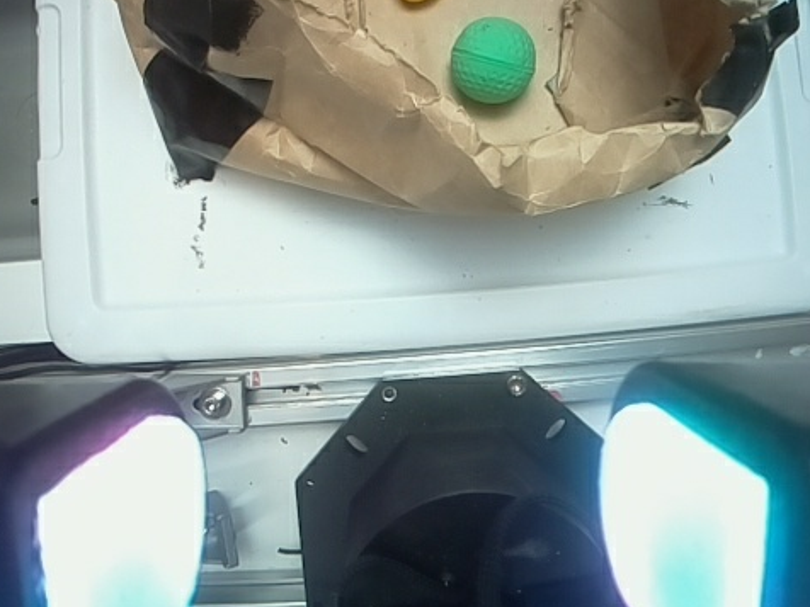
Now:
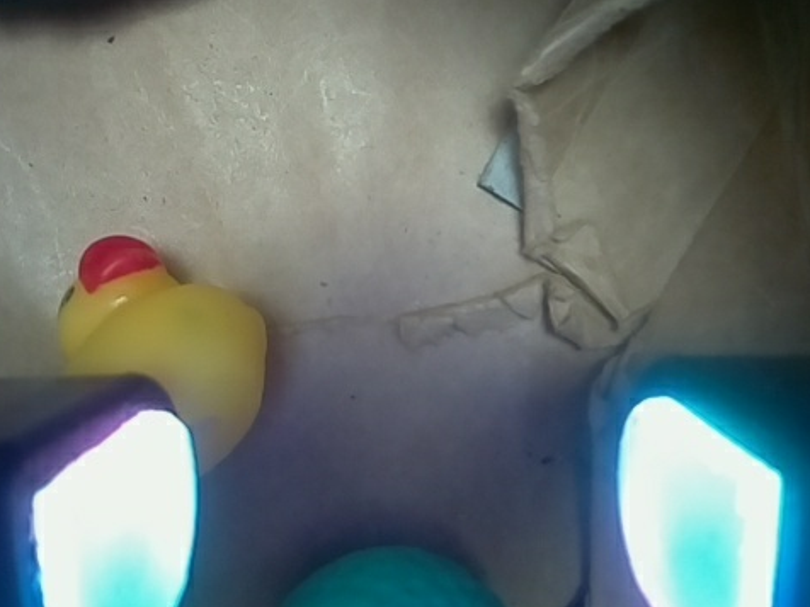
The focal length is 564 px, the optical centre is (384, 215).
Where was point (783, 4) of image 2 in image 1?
out of view
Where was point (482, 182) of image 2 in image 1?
out of view
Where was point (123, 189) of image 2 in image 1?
out of view
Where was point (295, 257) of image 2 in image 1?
out of view
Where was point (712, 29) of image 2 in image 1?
out of view
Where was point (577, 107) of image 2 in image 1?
out of view
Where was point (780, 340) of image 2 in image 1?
[641, 6]
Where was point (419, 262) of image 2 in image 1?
out of view
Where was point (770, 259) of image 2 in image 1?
out of view
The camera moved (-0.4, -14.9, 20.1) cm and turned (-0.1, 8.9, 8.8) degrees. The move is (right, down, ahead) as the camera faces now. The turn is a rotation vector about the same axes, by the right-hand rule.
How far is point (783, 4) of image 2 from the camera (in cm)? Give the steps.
Same point in image 1: out of view, so can't triangulate
Depth: about 9.2 cm
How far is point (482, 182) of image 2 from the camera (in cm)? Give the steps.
Same point in image 1: out of view, so can't triangulate
Depth: about 9.6 cm
